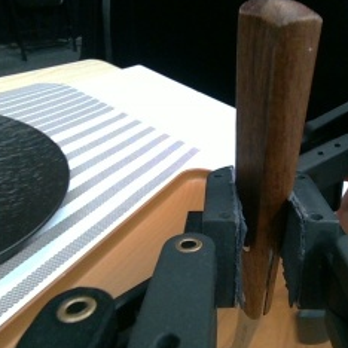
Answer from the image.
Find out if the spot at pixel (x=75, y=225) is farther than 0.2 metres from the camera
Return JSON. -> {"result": true}
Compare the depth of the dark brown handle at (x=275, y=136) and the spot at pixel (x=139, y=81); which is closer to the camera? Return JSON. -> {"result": "dark brown handle at (x=275, y=136)"}
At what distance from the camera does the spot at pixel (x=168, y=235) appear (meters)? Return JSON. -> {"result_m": 0.288}
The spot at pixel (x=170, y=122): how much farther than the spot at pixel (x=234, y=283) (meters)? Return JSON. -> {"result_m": 0.380}
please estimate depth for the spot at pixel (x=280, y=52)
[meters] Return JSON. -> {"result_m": 0.066}
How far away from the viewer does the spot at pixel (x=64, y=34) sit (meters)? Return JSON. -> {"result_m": 2.527}
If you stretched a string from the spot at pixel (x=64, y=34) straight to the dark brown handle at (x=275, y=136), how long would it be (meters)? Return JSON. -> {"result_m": 2.779}
